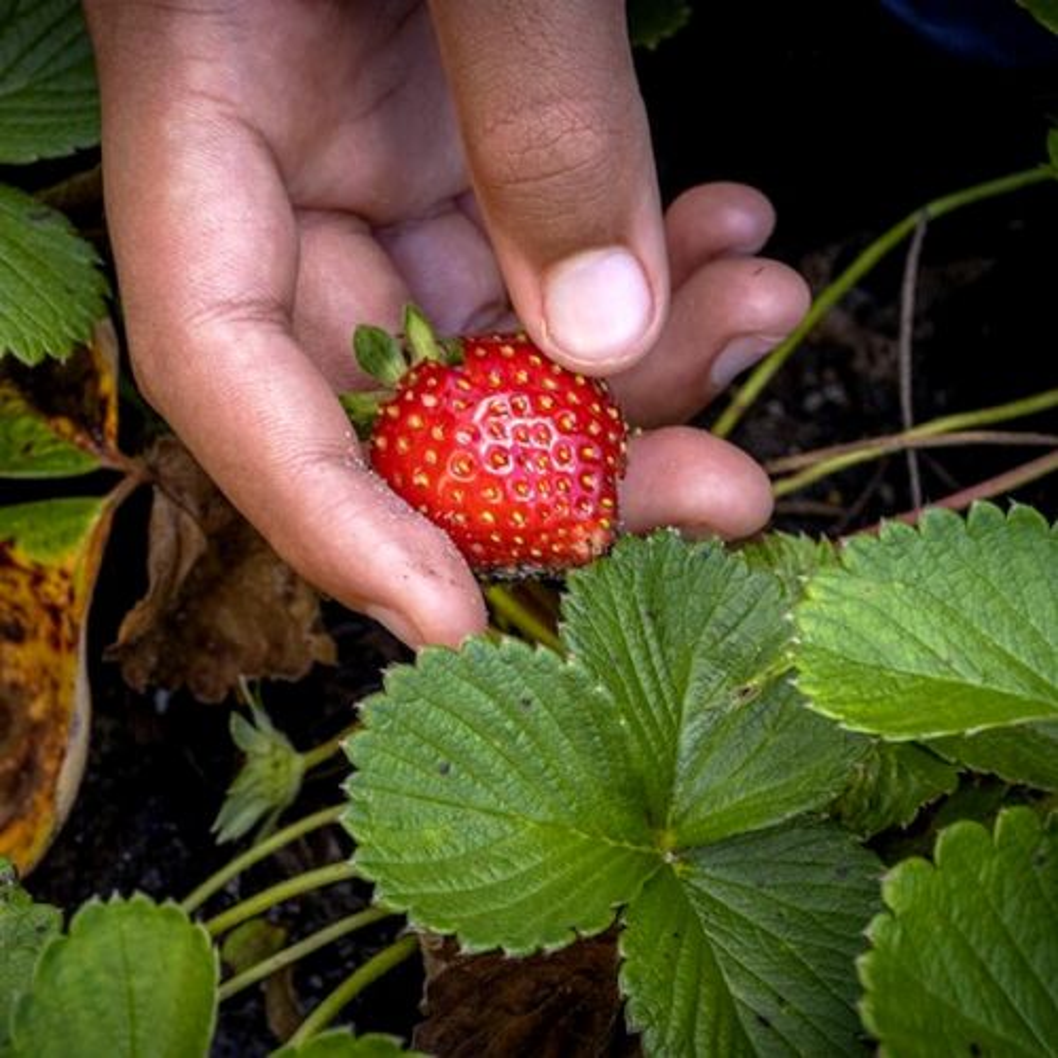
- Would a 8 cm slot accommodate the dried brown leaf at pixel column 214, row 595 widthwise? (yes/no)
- yes
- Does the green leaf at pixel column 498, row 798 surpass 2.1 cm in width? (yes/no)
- yes
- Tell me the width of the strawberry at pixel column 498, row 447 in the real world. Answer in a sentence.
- My estimate is 2.4 cm.
